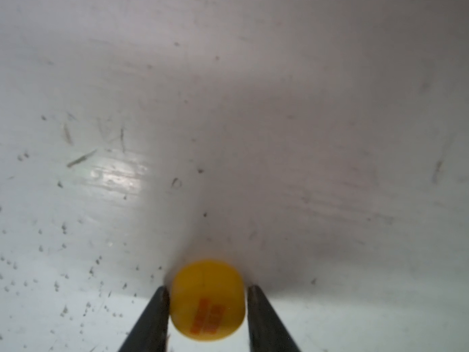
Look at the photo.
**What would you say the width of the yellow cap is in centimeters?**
2.7 cm

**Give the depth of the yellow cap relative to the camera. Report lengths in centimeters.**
8.0 cm

